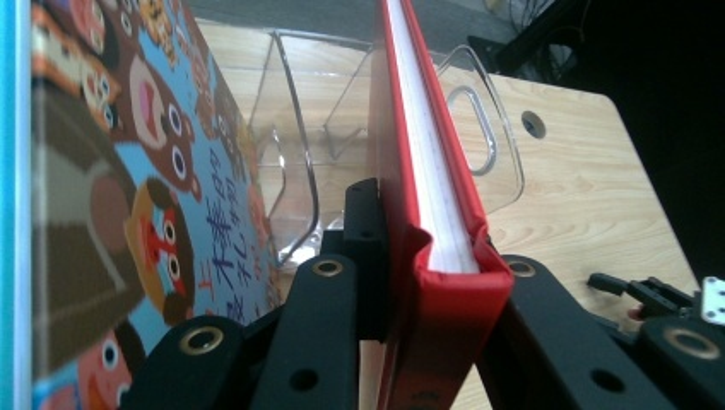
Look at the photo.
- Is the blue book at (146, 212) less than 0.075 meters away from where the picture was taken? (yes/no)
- no
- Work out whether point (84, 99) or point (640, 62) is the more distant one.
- point (640, 62)
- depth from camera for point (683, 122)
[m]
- 1.108 meters
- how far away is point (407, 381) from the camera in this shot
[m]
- 0.073 meters
